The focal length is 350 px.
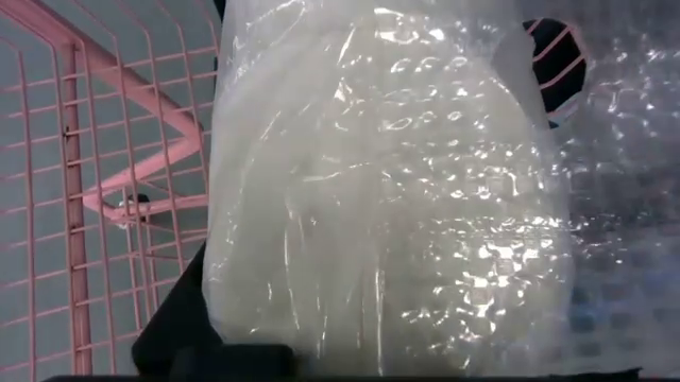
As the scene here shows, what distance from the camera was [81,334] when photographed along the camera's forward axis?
24.1cm

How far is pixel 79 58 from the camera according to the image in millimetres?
297

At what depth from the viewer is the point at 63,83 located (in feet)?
0.913
